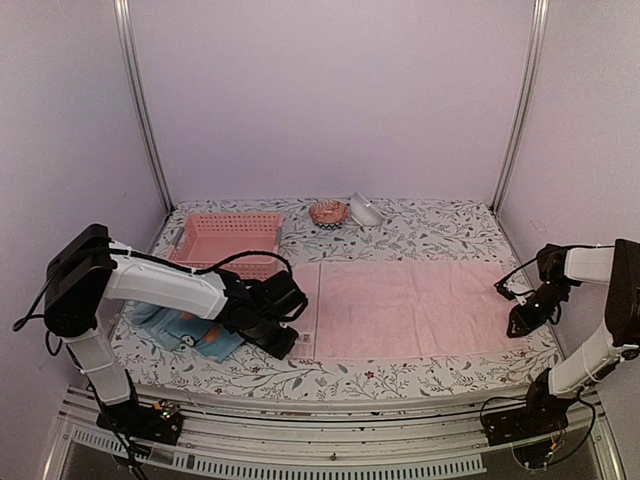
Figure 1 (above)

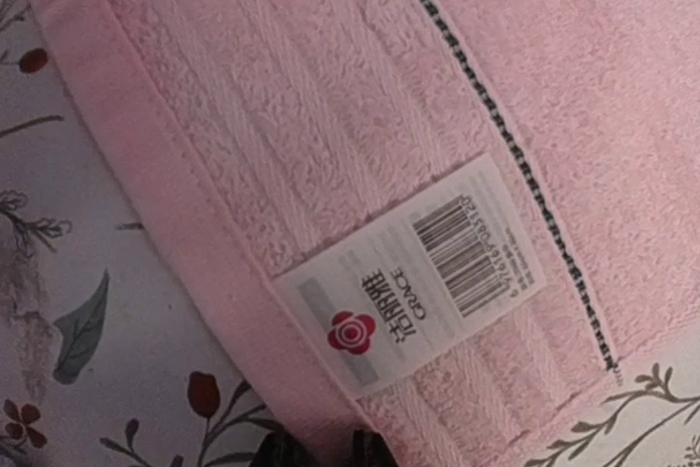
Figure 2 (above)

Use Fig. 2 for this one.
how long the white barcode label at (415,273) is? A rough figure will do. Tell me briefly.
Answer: Approximately 5 cm.
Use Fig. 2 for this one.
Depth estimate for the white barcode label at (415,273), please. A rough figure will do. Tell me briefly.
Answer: Its depth is about 9 cm.
